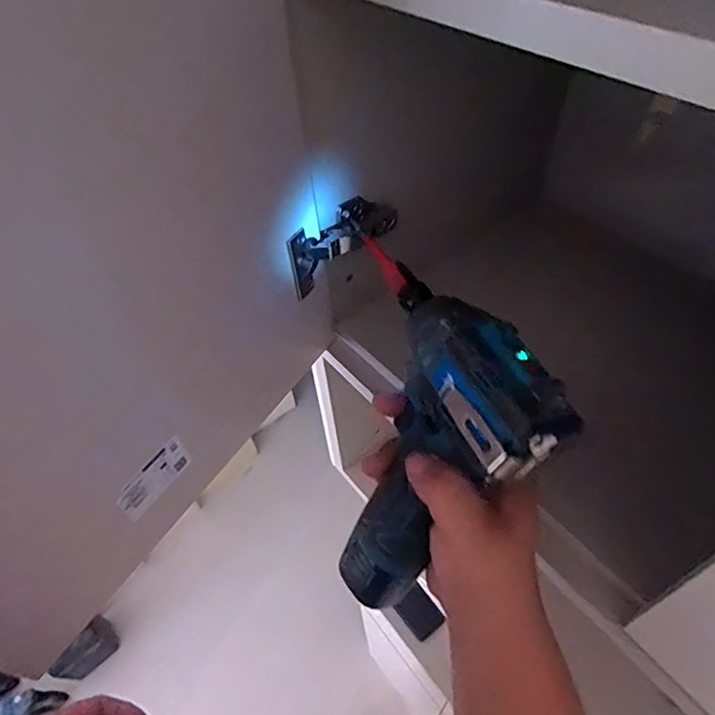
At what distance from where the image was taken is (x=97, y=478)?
353 mm

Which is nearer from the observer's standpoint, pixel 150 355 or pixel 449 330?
pixel 449 330

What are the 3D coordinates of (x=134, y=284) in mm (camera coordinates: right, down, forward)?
(-139, -46, 320)

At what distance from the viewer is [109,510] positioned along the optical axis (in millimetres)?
364

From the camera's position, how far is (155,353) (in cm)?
35.8

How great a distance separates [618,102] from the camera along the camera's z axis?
529mm

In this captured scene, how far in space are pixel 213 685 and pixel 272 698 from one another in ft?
0.806

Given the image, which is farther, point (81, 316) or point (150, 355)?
point (150, 355)

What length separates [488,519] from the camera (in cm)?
27.7

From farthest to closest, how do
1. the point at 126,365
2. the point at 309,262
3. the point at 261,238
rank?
the point at 309,262
the point at 261,238
the point at 126,365

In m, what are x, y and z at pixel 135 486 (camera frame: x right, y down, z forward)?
(-0.154, 0.090, 0.358)

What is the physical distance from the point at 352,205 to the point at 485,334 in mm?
225

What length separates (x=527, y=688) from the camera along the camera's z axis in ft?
0.991

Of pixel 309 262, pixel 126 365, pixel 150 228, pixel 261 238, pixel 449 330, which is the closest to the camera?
pixel 449 330

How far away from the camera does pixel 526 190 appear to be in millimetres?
619

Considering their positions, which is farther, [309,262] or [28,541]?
[309,262]

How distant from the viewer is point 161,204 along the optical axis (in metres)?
0.306

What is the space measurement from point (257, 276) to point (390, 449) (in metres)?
0.167

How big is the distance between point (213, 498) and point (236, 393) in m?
2.039

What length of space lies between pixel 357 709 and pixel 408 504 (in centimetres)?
189.2

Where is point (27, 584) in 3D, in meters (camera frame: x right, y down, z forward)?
(-0.210, 0.145, 0.327)

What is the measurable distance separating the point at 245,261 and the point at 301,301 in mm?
76

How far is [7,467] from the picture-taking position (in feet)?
1.008
